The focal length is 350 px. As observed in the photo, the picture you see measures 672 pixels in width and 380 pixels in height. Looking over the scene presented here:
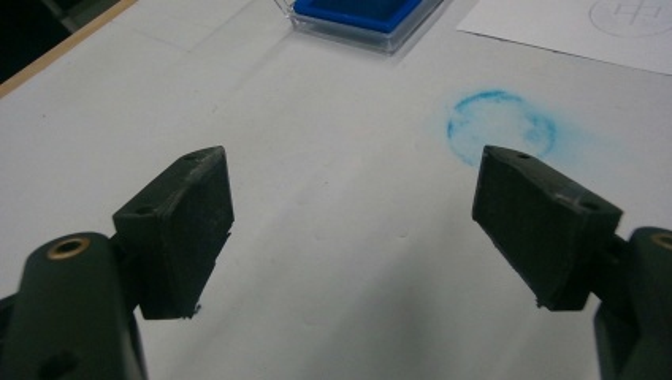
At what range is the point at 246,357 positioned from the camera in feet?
0.425

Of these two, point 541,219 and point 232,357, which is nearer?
point 541,219

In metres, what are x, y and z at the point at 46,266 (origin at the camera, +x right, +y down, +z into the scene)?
(-0.053, 0.014, 0.062)

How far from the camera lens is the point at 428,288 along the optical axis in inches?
5.01

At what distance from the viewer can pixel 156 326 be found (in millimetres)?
146

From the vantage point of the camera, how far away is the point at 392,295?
0.424 feet

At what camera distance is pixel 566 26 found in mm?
182

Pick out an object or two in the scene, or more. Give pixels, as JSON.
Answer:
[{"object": "smudged blue ink ring", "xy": [500, 125]}]

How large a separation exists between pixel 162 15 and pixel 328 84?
22.7 centimetres

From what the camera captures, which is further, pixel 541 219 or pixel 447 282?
pixel 447 282

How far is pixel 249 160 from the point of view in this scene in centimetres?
18.7

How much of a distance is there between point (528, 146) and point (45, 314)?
0.542ft

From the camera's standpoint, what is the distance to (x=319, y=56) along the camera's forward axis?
0.736 ft

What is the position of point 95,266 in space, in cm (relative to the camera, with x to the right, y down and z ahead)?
(-4.4, 1.4, 6.2)

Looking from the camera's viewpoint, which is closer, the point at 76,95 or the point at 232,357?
the point at 232,357

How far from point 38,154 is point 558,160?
1.060 ft

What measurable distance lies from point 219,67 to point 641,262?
0.833 ft

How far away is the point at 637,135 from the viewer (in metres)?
0.139
